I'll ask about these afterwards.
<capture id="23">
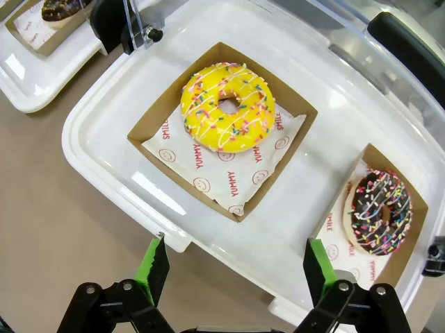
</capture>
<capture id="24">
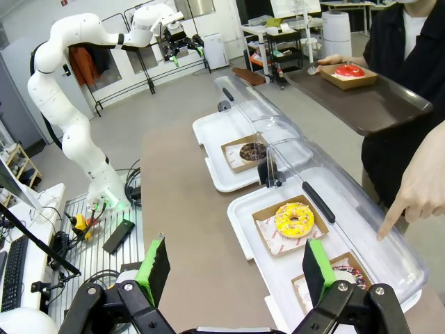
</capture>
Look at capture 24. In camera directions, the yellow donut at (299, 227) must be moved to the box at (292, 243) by 0.5 inches left, 1.5 inches down and 0.0 inches back.
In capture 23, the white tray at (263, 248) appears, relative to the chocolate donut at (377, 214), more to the left.
